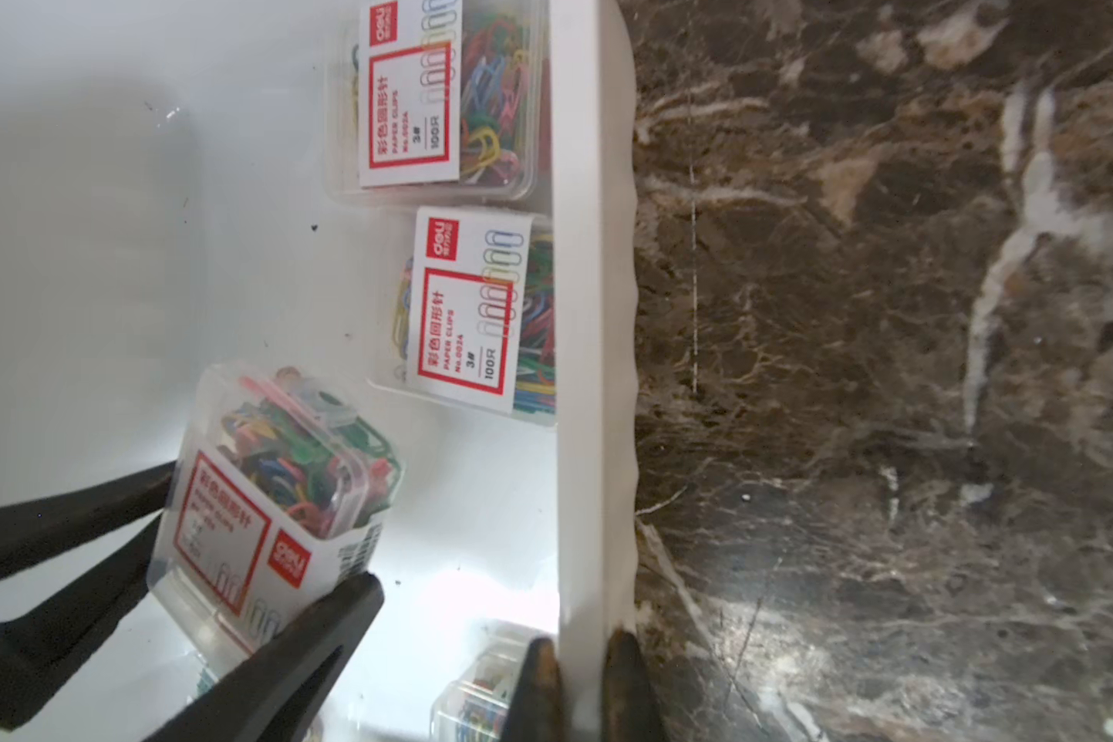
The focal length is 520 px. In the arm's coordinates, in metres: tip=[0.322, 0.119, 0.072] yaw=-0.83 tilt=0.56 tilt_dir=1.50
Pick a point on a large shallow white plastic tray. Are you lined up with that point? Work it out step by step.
Large shallow white plastic tray: pixel (196, 275)
Spot straight below the gripper: (670, 545)
Offset right in the picture ≈ -0.199 m
Offset up in the picture ≈ 0.080 m
Picture right, in the arm's axes = (cos(yaw), sin(yaw)) = (cos(-0.83), sin(-0.83)) = (0.675, -0.738)
Picture up, in the arm's axes = (-sin(yaw), cos(yaw)) = (0.738, 0.675)
Move = offset right × picture right + offset up × picture up = -0.199 × (0.675, -0.738) + 0.080 × (0.738, 0.675) = (-0.075, 0.201) m
New position = tip + move = (0.322, 0.119) + (-0.075, 0.201) = (0.247, 0.320) m
Distance to move = √((-0.075)² + 0.201²) = 0.215 m
Lined up (within 0.02 m)? 0.215 ≥ 0.02, so no
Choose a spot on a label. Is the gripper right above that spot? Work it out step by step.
Label: pixel (407, 21)
Spot straight below the gripper: (670, 545)
Offset right in the picture ≈ -0.066 m
Offset up in the picture ≈ 0.136 m
Picture right, in the arm's axes = (cos(yaw), sin(yaw)) = (cos(-0.83), sin(-0.83)) = (0.675, -0.738)
Picture up, in the arm's axes = (-sin(yaw), cos(yaw)) = (0.738, 0.675)
Move = offset right × picture right + offset up × picture up = -0.066 × (0.675, -0.738) + 0.136 × (0.738, 0.675) = (0.056, 0.141) m
New position = tip + move = (0.322, 0.119) + (0.056, 0.141) = (0.378, 0.260) m
Distance to move = √(0.056² + 0.141²) = 0.152 m
Lined up (within 0.02 m)? 0.152 ≥ 0.02, so no
